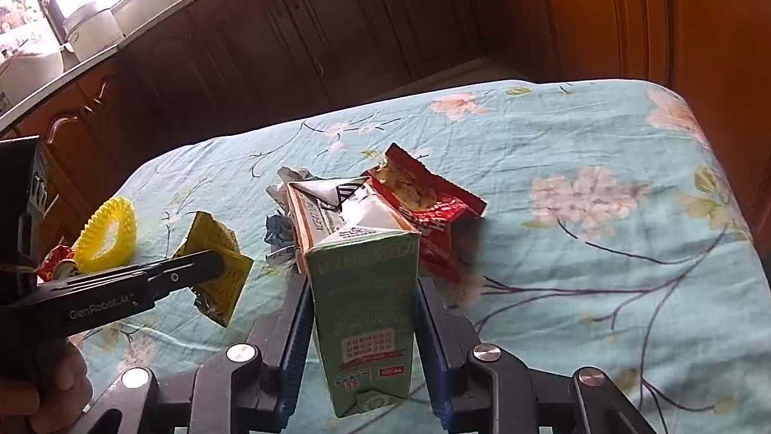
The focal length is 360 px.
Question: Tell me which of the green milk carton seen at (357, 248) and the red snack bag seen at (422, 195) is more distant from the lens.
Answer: The red snack bag, it's more distant.

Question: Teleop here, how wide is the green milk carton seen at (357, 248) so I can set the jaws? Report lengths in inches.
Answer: Maybe 1.2 inches.

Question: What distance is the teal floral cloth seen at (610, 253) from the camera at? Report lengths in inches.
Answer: 6.5 inches.

